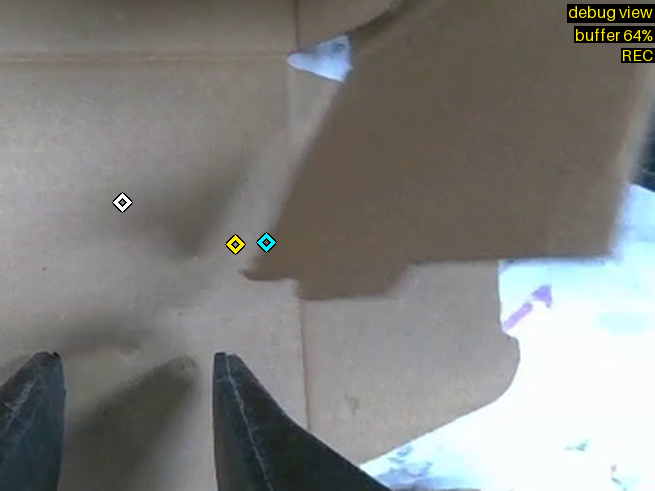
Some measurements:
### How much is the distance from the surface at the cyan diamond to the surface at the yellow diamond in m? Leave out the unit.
0.007

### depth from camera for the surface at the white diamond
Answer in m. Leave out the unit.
0.150

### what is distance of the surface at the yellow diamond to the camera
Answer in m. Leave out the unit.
0.159

